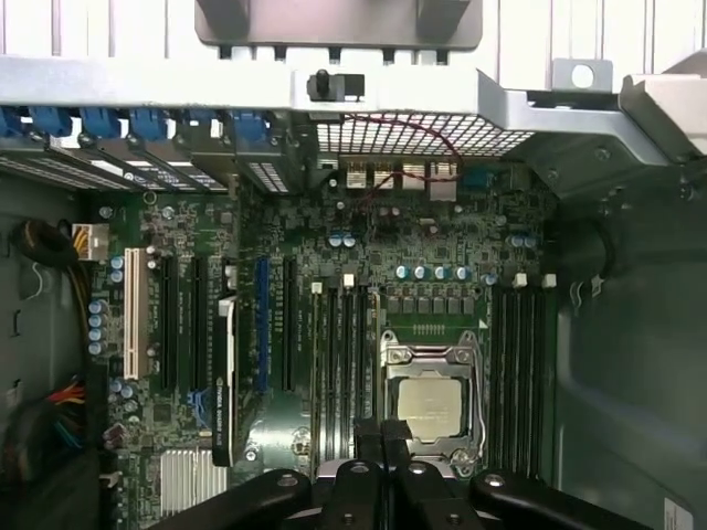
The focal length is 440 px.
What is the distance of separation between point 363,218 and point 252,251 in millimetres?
84

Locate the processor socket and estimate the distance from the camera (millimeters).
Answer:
(433,405), 297 millimeters

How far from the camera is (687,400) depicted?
19.2 cm

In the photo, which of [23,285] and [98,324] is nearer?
[23,285]

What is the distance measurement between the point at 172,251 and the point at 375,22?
21.7 centimetres

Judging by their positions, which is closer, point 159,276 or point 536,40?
point 159,276

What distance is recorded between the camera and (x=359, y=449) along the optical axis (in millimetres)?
140

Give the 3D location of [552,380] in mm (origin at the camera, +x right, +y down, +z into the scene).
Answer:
(142, 77, 307)

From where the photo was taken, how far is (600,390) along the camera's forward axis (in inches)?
10.30

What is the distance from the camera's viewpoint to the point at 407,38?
315 millimetres

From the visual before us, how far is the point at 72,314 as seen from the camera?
11.23 inches

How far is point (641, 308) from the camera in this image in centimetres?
22.4

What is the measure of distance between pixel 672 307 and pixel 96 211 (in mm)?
341

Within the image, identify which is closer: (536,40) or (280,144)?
(280,144)

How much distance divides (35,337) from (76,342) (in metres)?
0.037

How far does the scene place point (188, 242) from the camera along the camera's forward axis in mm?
298

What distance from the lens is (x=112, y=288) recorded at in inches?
11.50

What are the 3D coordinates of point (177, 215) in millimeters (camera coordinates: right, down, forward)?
(-119, -38, 298)

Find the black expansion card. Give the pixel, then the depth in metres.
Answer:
(223,387), 0.231 metres
